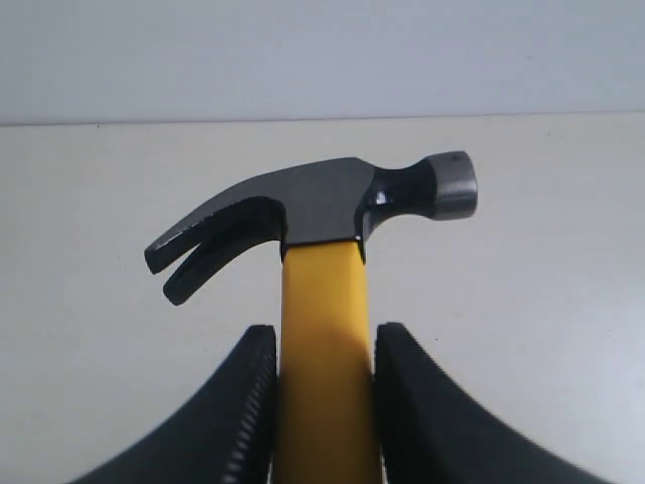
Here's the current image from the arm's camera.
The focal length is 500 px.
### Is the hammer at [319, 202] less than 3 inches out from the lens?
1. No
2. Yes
1. No

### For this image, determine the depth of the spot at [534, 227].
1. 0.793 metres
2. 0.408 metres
2. 0.408 metres

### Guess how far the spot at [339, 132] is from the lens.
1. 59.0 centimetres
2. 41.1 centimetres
2. 41.1 centimetres

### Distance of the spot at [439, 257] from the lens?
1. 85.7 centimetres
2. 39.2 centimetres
2. 39.2 centimetres

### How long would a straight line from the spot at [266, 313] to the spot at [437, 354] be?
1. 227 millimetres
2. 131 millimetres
2. 131 millimetres

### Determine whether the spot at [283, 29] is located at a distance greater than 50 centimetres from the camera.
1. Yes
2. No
2. No

